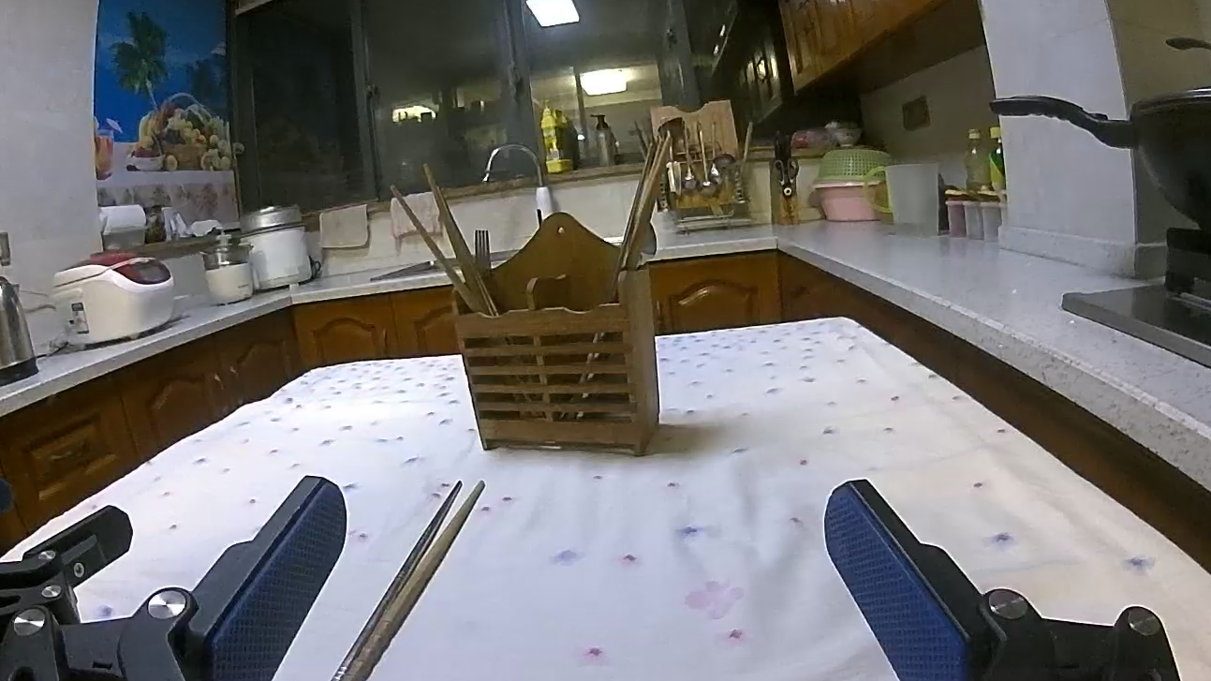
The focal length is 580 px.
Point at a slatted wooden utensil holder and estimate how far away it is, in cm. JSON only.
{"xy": [567, 375], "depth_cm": 43.0}
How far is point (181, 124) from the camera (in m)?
1.84
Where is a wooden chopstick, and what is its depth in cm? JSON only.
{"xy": [359, 671], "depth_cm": 21.2}
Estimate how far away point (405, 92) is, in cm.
216.1
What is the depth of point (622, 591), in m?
0.26
